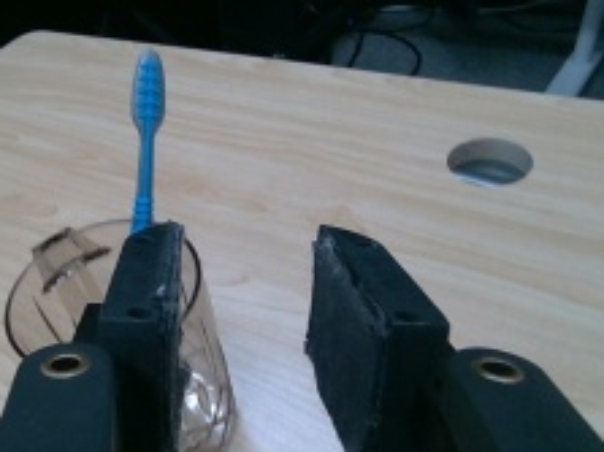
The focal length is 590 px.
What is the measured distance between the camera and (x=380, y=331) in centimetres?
7.8

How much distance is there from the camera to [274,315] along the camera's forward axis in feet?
1.071

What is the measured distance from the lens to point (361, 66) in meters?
1.794

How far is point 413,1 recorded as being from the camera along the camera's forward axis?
199.4cm

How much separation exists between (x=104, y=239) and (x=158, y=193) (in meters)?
0.172

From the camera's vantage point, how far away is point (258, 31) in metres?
1.682

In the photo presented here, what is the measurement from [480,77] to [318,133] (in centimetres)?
134.8

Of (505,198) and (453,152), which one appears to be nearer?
(505,198)

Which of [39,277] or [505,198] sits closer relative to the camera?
[39,277]

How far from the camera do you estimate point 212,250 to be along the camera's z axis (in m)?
0.369

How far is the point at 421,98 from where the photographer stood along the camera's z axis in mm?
468

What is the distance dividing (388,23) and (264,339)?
1.816m

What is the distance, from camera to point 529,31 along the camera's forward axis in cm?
183.1

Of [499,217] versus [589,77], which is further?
[589,77]

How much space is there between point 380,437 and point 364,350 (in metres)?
0.012

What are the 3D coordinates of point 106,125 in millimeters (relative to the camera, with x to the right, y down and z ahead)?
(-169, -88, 496)

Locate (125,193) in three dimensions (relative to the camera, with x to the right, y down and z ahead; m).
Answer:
(-0.130, -0.024, 0.423)

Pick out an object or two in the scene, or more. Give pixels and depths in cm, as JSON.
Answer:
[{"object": "mug", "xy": [74, 290], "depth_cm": 25.2}]
